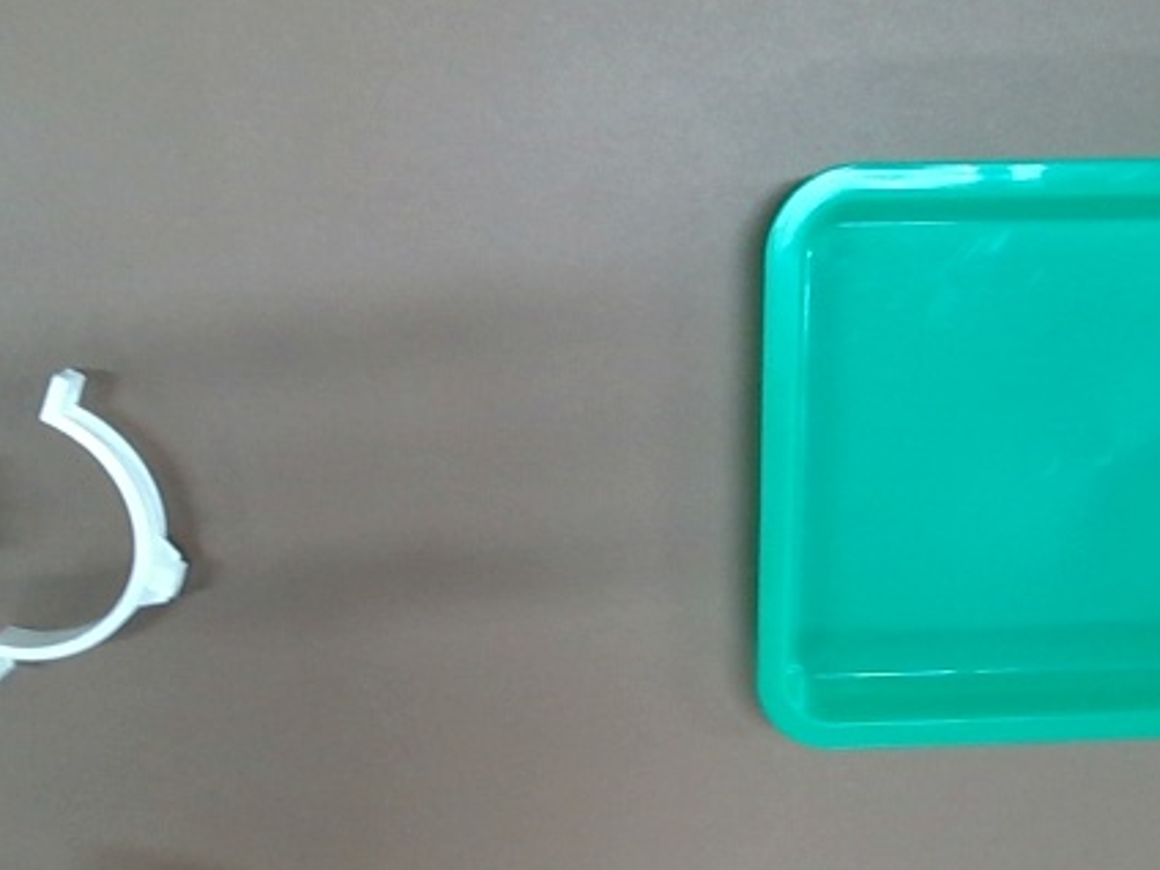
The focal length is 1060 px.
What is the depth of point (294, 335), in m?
0.46
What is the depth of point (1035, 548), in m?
0.50
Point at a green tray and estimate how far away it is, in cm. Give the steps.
Location: (1120, 455)
Endpoints: (1116, 163), (1124, 735)
Size in the image = sqrt((1124 - 1116)**2 + (735 - 163)**2) = 572 px
True size ~ 26.2 cm
Depth = focal length * true size / size in the image = 1060 * 26.2 / 572 = 48.6 cm
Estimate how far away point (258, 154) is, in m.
0.44
